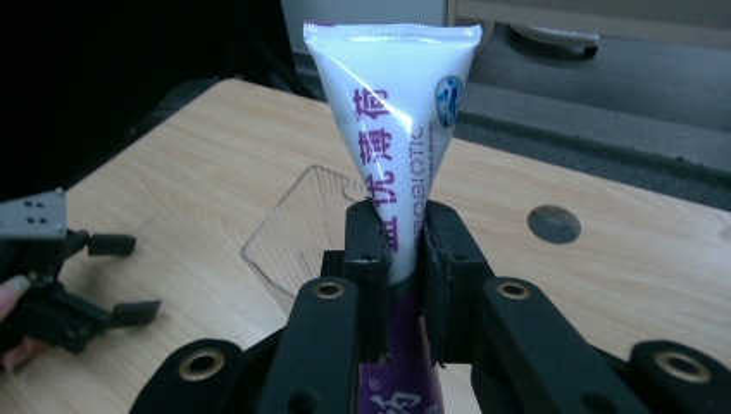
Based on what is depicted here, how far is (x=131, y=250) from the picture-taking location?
0.402m

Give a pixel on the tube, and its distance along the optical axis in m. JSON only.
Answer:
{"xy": [392, 137], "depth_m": 0.084}

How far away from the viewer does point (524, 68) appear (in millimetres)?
1580

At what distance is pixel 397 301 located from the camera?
9.4 cm

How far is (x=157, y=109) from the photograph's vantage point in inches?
62.04

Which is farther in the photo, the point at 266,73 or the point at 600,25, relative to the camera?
the point at 266,73

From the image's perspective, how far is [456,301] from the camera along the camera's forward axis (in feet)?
0.252

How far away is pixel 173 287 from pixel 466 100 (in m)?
1.348

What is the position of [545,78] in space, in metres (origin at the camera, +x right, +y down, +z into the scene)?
(0.735, -0.521, 1.515)

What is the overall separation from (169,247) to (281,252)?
7.31 inches

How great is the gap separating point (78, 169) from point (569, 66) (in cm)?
198.7

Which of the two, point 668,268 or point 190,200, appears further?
point 190,200

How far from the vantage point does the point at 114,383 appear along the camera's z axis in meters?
0.313

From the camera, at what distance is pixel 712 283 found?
0.316m

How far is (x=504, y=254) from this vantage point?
356 millimetres

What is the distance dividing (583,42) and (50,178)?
2117 millimetres

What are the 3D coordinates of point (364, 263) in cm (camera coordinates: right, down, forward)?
(0.0, 1.1, 7.5)
